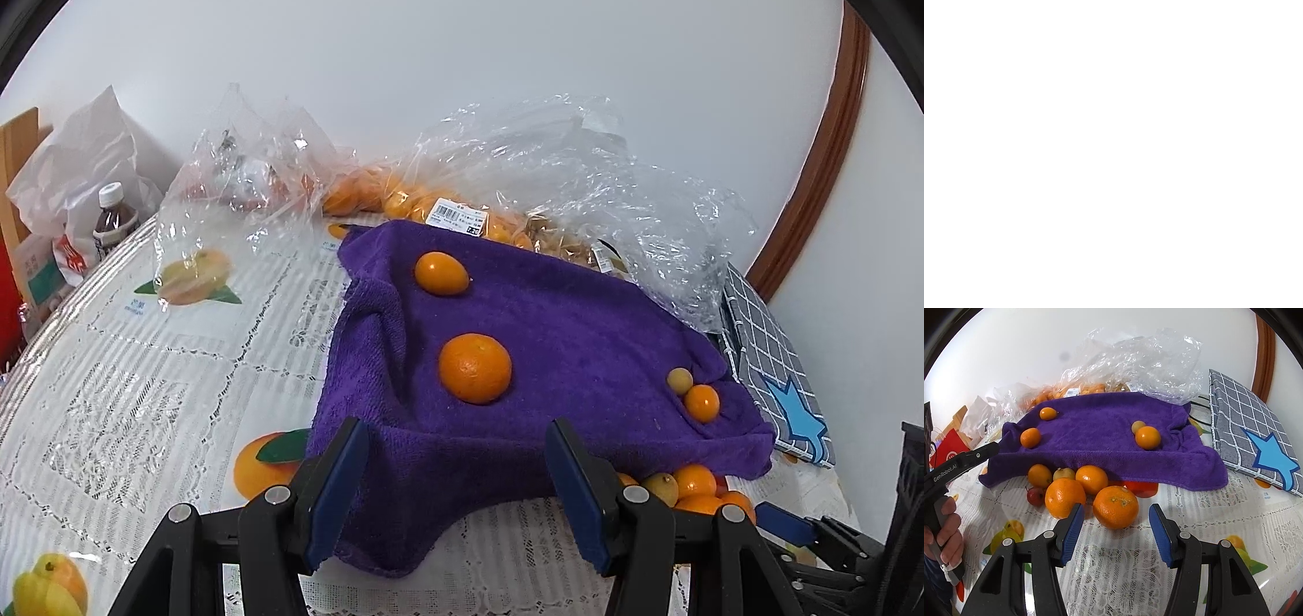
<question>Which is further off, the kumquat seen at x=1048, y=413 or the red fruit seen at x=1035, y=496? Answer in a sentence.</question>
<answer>Comparing the red fruit seen at x=1035, y=496 and the kumquat seen at x=1048, y=413, the more distant object is the kumquat.</answer>
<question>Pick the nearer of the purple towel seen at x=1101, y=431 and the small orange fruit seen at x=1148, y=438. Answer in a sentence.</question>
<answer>Of the purple towel seen at x=1101, y=431 and the small orange fruit seen at x=1148, y=438, the one in front from the camera's view is the small orange fruit.</answer>
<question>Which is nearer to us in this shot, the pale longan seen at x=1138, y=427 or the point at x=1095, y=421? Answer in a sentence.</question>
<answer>Looking at the pale longan seen at x=1138, y=427 and the point at x=1095, y=421, what sits nearer the lens is the pale longan seen at x=1138, y=427.</answer>
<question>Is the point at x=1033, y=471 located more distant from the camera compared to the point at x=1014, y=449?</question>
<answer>No</answer>
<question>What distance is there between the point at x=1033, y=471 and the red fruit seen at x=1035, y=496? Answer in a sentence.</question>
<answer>The segment joining the point at x=1033, y=471 and the red fruit seen at x=1035, y=496 has a length of 35 millimeters.</answer>
